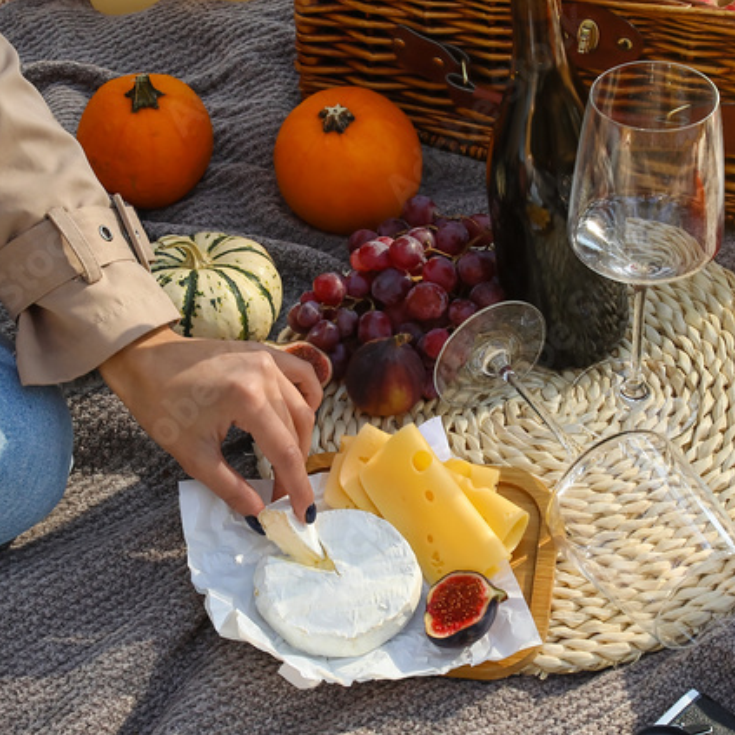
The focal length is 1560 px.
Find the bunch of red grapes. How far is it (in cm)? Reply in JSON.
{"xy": [402, 284], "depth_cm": 111.7}
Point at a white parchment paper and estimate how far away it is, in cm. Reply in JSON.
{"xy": [240, 617], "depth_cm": 94.7}
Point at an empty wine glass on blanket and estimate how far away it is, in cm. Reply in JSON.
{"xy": [647, 190], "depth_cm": 93.7}
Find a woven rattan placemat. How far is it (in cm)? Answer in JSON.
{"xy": [709, 428], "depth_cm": 108.2}
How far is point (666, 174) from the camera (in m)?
0.92
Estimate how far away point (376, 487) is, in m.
0.99
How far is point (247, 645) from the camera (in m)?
0.98
